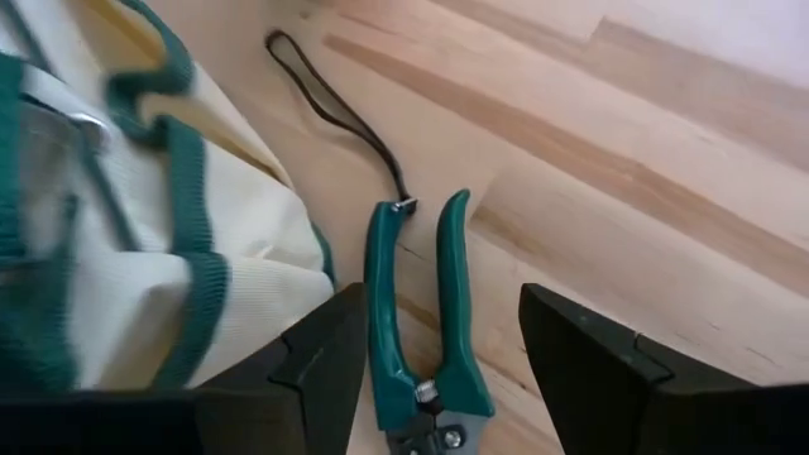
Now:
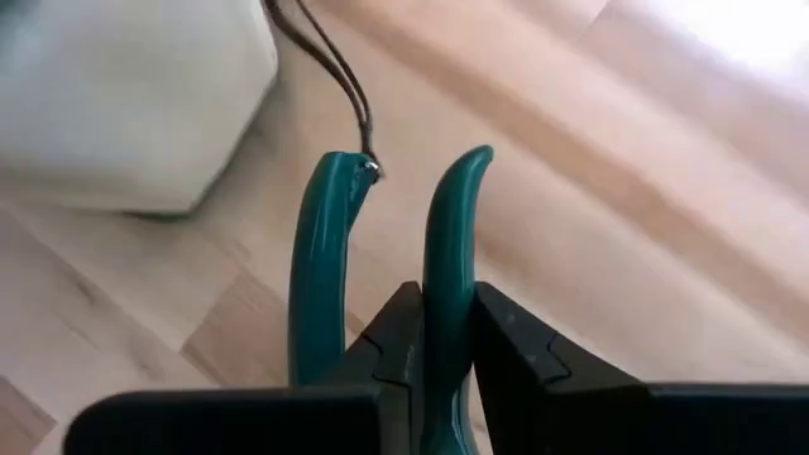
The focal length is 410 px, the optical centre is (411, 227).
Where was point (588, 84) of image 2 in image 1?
[589, 95]
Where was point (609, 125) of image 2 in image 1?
[611, 128]
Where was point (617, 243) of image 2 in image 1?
[627, 227]
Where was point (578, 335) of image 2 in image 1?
[599, 307]
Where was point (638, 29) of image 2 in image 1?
[630, 43]
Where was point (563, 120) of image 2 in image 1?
[570, 129]
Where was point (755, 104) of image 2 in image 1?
[745, 93]
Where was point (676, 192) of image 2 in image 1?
[677, 178]
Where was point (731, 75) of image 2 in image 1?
[719, 70]
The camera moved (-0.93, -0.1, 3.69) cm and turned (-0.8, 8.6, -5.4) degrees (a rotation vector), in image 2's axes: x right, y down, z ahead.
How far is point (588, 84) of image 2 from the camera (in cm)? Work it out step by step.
Match in image 1: (589, 95)
Lens distortion: small
Corrected for the turn = (589, 95) rotated by (0.8, -8.6, 5.4) degrees = (532, 110)
Shift in x = 532 - 588 = -56 px
Pixels from centre = 532 - 411 = 121 px
Depth = (focal length × move right - pixels from centre × move ahead) / shift = (410 × (-0.93) - 121 × 3.69) / (-56) = (-381.3 - 446.49) / (-56) = -827.79 / (-56) = 14.8 cm
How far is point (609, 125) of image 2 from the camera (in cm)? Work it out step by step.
Match in image 1: (611, 128)
Lens distortion: small
Corrected for the turn = (611, 128) rotated by (0.8, -8.6, 5.4) degrees = (548, 143)
Shift in x = 548 - 609 = -61 px
Pixels from centre = 548 - 411 = 137 px
Depth = (focal length × move right - pixels from centre × move ahead) / shift = (410 × (-0.93) - 137 × 3.69) / (-61) = (-381.3 - 505.53) / (-61) = -886.83 / (-61) = 14.5 cm
